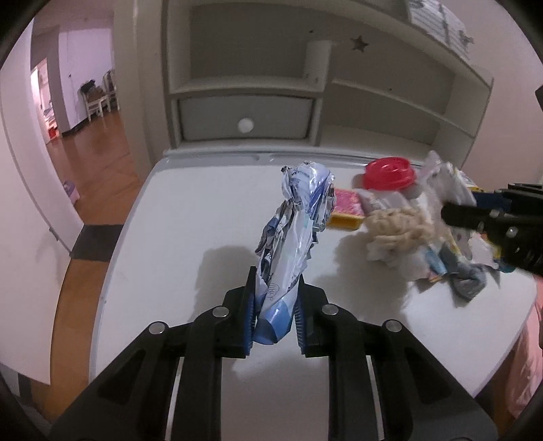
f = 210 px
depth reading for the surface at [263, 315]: 8.3 cm
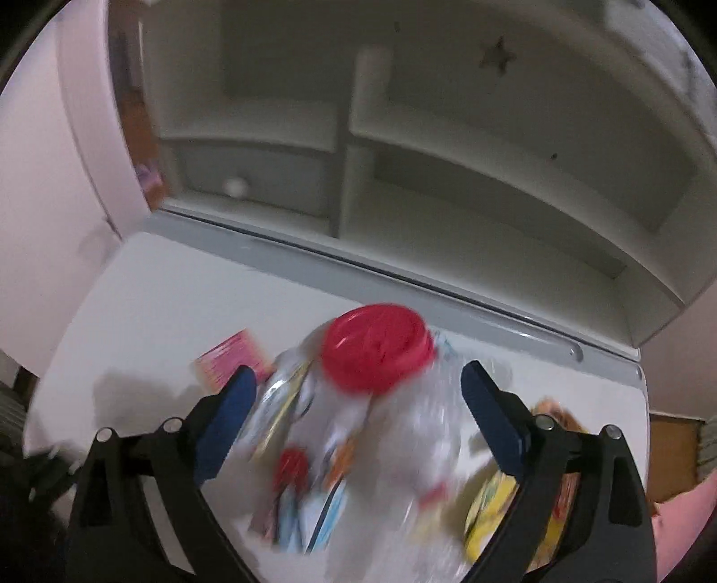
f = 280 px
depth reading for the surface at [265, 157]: 24.6 cm
